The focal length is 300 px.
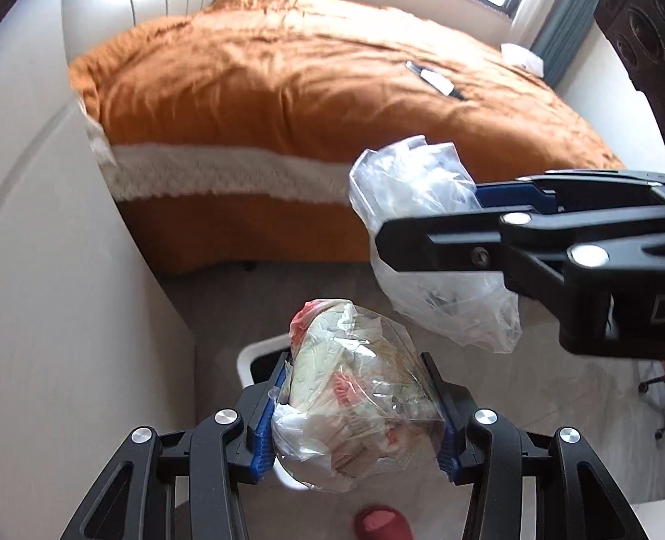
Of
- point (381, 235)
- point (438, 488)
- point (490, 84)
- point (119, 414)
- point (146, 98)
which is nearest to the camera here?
point (381, 235)

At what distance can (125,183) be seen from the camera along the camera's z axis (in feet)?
1.16

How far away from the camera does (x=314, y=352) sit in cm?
9.1

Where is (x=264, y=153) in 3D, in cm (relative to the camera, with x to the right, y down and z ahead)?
(-10.0, -16.9, 40.0)

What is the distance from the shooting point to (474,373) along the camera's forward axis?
71.2 centimetres

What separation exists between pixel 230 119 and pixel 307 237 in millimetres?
292

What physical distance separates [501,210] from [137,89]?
0.50m

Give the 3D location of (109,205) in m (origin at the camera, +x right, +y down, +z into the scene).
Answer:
(-0.228, -0.070, 0.234)

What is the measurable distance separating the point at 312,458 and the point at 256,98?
1.372ft

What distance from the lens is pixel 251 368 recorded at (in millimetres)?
378

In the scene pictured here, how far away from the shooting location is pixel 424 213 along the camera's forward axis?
0.09 m

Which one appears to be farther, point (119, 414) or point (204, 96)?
point (204, 96)

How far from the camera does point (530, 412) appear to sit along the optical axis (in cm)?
66.3

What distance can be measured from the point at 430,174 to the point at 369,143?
0.36 meters

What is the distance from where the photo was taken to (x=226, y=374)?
0.62 m

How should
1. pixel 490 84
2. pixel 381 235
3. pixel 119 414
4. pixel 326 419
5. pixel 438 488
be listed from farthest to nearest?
pixel 490 84
pixel 438 488
pixel 119 414
pixel 381 235
pixel 326 419

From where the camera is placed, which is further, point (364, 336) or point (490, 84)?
point (490, 84)

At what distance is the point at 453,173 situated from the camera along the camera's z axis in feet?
0.34

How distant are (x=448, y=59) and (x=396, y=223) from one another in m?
0.94

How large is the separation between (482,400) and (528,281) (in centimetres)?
79.2

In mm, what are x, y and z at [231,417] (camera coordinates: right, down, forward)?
(-29, 41, 72)

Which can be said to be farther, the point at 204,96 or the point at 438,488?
the point at 438,488

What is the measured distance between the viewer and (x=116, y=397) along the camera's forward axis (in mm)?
221
